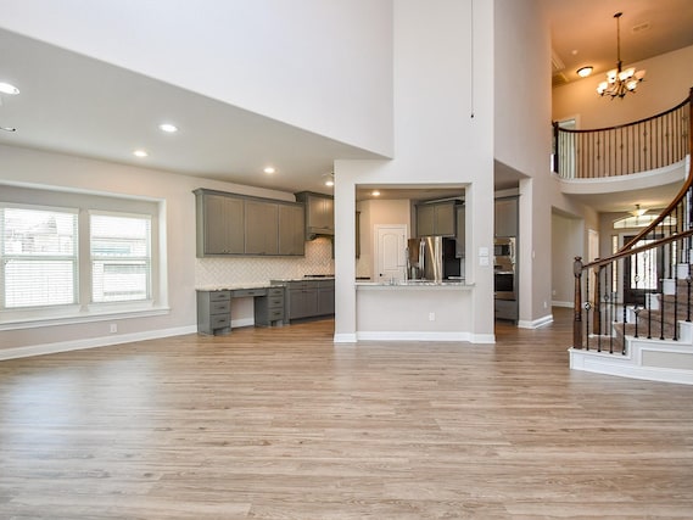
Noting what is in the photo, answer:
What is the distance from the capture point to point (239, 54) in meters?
3.54

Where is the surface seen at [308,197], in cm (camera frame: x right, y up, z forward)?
(-78, 129, 766)

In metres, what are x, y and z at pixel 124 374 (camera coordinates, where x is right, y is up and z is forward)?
(-2.36, -1.22, 3.91)

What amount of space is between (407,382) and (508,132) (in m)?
4.38

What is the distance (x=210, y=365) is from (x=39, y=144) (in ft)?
11.4

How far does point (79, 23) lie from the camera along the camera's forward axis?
2604 mm

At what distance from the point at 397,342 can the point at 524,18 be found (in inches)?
237

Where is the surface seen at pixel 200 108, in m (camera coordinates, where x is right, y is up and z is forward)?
(-1.42, 1.47, 3.57)

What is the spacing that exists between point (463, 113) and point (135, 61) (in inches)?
166

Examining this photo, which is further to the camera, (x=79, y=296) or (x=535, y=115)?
(x=535, y=115)

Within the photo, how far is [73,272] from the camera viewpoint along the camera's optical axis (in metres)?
5.27

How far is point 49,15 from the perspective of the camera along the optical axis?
2483mm

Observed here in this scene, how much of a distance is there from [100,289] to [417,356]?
4.74 m

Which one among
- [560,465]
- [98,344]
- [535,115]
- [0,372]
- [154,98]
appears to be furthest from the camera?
[535,115]

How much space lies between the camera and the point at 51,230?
508 centimetres

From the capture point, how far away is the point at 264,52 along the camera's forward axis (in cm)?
374

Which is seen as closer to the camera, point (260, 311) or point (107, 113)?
point (107, 113)

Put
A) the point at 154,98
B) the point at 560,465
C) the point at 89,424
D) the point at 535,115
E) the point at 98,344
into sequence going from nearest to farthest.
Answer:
the point at 560,465, the point at 89,424, the point at 154,98, the point at 98,344, the point at 535,115

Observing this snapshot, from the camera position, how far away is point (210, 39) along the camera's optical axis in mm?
3337

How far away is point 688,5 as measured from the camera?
22.6ft

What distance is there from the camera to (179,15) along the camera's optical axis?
10.3 ft

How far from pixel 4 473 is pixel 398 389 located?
2.76 m

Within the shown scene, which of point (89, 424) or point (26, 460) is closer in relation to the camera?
point (26, 460)
